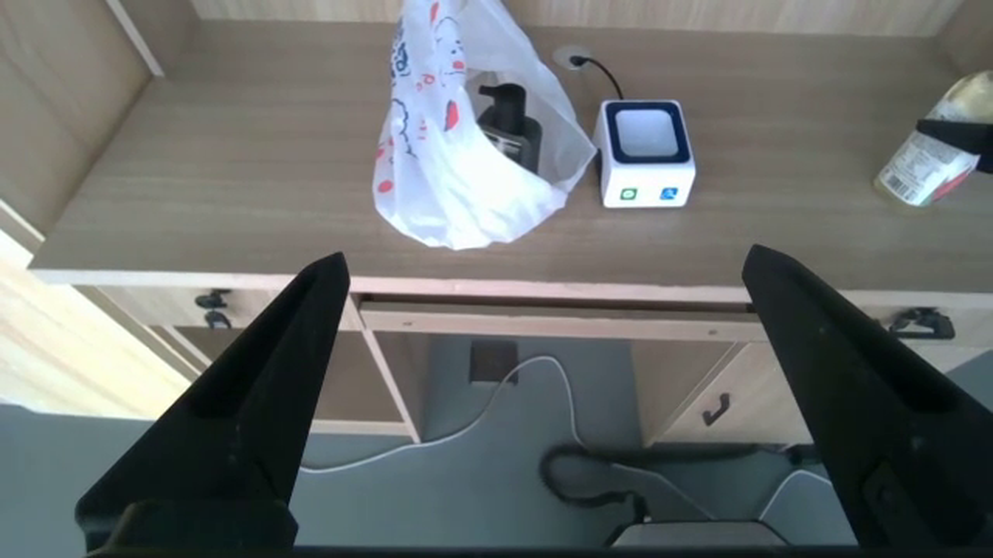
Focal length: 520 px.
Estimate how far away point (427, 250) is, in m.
0.53
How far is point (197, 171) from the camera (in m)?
0.59
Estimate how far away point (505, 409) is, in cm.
116.0
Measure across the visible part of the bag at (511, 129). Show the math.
Physical span ≈ 21.3 cm
Opposite edges: (388, 113), (588, 139)
Span in the image = √((588 - 388)² + (139 - 113)²) = 202 px
